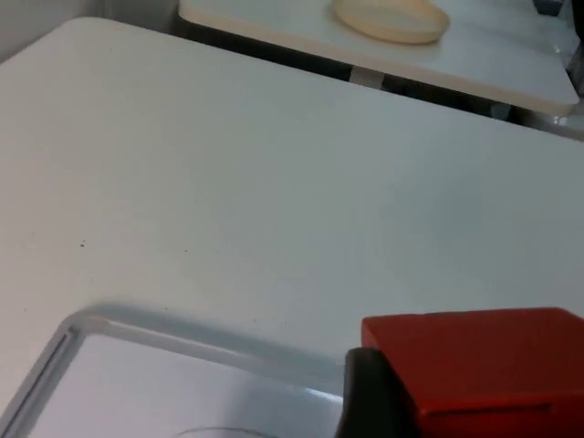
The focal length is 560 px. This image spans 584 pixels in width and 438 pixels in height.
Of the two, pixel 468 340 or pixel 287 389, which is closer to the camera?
pixel 468 340

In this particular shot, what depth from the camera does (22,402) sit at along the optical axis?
0.979 feet

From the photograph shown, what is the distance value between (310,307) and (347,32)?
27.17 inches

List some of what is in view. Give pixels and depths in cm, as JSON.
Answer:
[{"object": "red cube", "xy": [483, 359], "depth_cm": 11.1}]

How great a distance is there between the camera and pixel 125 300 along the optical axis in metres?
0.370

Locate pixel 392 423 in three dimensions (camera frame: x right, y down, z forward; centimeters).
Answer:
(1.4, 2.8, 8.1)

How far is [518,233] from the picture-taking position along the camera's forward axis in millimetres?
499

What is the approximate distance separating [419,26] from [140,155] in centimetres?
67.2

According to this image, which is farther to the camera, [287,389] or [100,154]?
[100,154]

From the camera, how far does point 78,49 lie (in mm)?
644

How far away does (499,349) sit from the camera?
11.5cm

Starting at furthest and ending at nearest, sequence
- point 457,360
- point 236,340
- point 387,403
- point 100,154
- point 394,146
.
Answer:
point 394,146 → point 100,154 → point 236,340 → point 457,360 → point 387,403

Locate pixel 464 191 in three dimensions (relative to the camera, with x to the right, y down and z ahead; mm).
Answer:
(161, -37, 537)

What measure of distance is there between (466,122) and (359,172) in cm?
19.0

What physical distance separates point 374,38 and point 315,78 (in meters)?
0.336

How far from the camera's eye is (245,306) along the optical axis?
0.383 meters

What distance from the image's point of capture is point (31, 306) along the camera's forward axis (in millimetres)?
356

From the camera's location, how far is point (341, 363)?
0.357 meters
